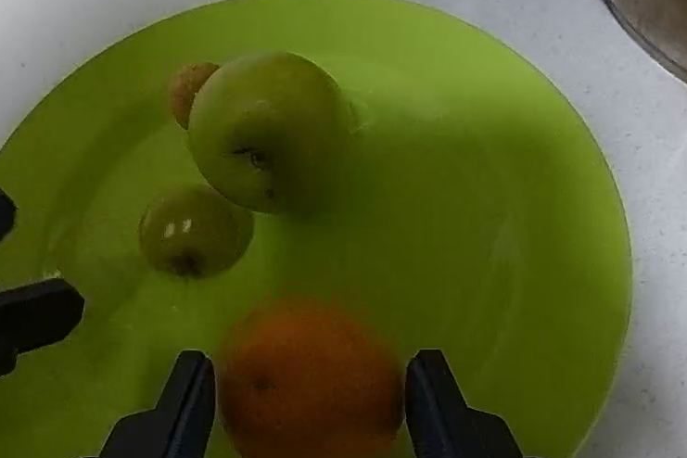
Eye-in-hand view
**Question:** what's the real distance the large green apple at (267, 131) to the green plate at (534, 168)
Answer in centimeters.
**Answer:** 8.8 cm

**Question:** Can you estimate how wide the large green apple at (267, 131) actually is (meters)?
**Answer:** 0.049 m

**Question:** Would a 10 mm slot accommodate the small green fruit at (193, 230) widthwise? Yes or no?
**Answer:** no

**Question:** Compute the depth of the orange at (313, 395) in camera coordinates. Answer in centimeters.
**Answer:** 11.3 cm

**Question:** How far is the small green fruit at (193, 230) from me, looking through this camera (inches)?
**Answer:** 6.7 in

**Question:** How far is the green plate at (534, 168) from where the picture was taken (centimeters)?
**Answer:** 17.6 cm

